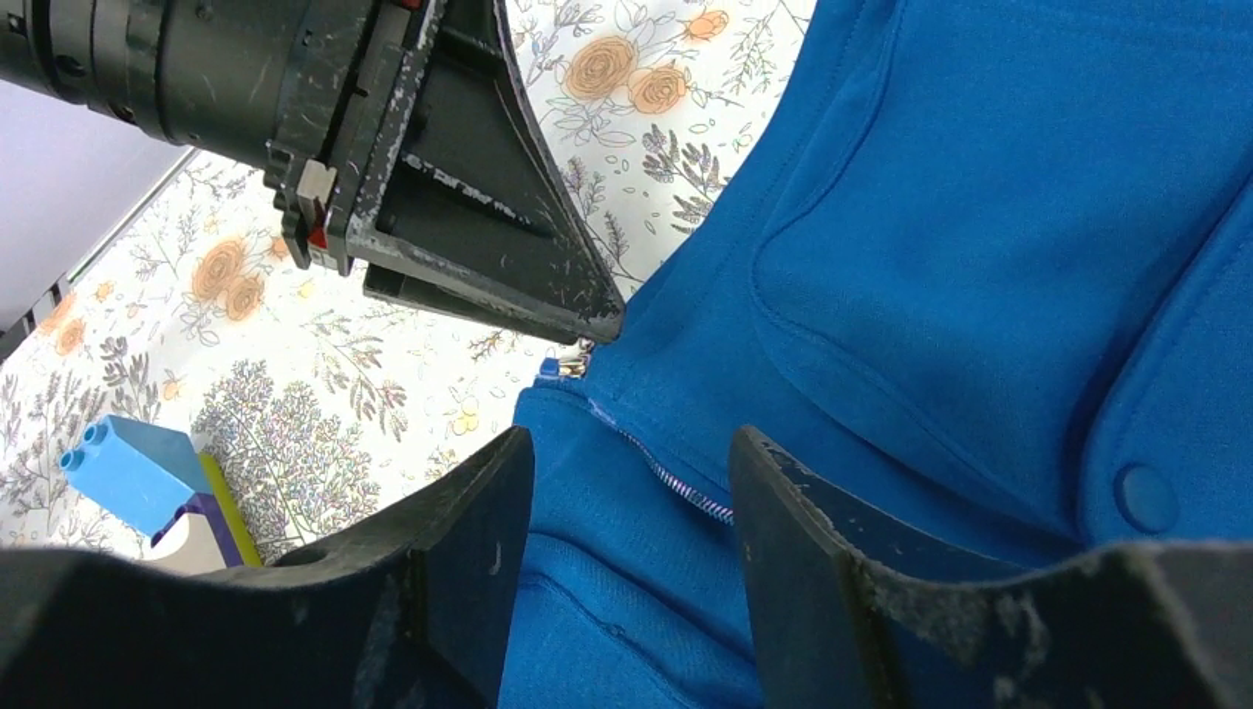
Question: I need the width of the blue block at <132, 466>. Give it in cm. No need to be exact.
Answer: 5 cm.

Question: Say how far the zipper at <563, 368> is from the blue block at <132, 466>. Give it in cm. No need to be exact.
Answer: 21 cm.

